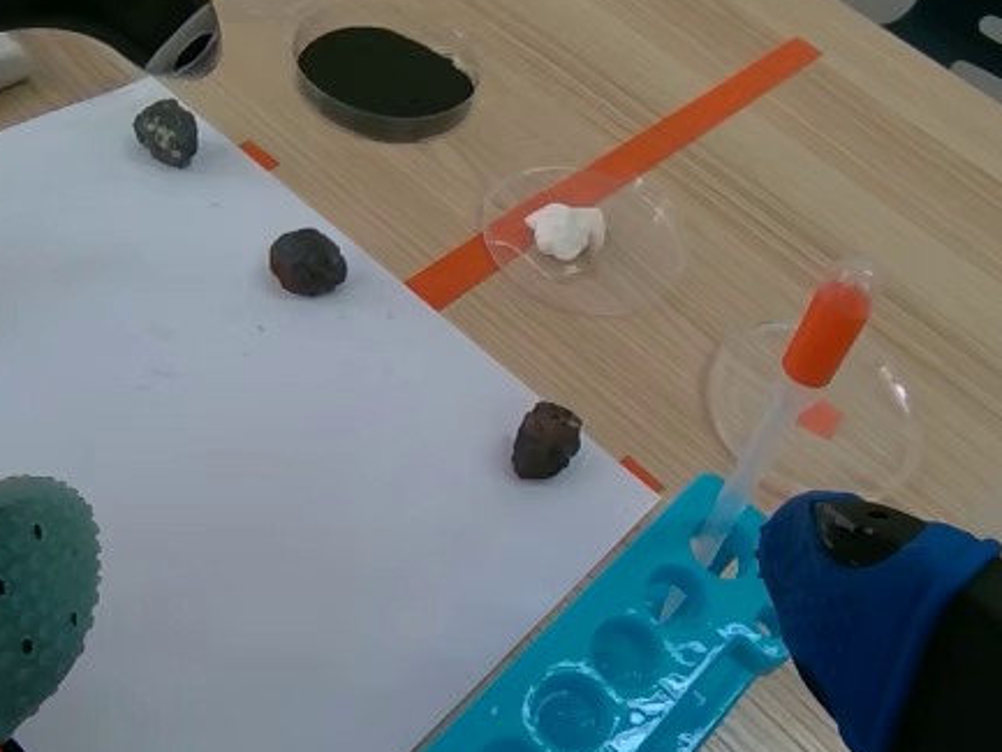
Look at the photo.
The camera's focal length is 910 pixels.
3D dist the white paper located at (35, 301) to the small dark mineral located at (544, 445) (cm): 19.5
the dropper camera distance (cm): 18.2
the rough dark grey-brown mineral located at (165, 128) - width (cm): 2.5
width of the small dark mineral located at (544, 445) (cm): 2.3
